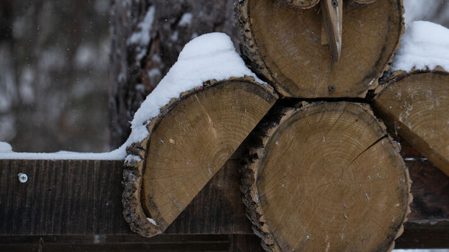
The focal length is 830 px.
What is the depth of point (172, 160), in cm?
116.2
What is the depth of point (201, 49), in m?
1.219
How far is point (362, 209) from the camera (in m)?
1.218
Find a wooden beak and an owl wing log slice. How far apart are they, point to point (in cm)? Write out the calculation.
Wooden beak: at (333, 19), depth ≈ 117.5 cm
Owl wing log slice: at (188, 148), depth ≈ 116.9 cm
Gap across the image ≈ 27.6 cm
Depth gap = 117.5 - 116.9 = 0.6 cm
Total distance = sqrt(gap across the image^2 + depth gap^2) = sqrt(27.6^2 + 0.6^2) = 27.6 cm
